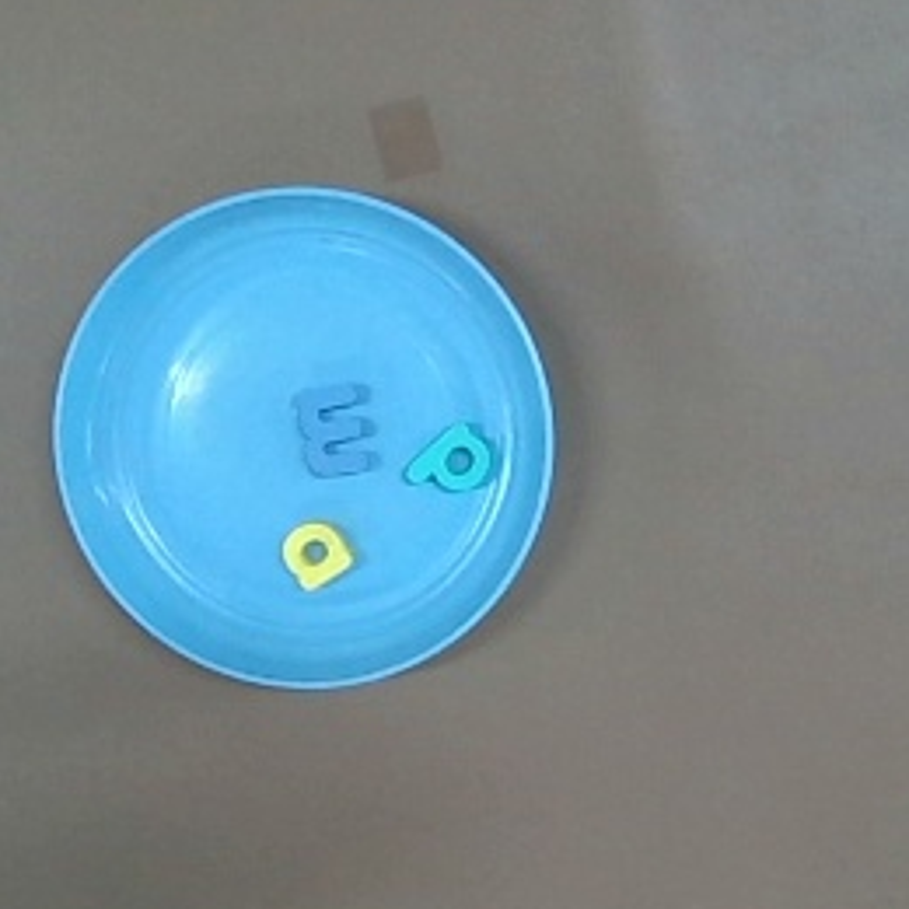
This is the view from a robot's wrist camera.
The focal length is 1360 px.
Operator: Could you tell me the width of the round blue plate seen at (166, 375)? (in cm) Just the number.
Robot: 19.8
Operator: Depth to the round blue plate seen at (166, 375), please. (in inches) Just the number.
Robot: 21.7
